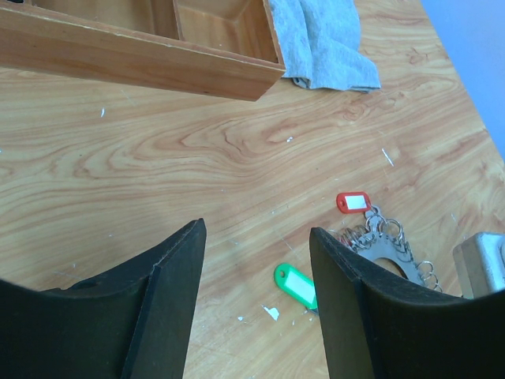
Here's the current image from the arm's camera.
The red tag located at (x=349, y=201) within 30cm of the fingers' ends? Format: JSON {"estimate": true}
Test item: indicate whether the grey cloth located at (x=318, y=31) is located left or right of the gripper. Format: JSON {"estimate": "right"}
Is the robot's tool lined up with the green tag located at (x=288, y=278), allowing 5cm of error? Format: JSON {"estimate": false}
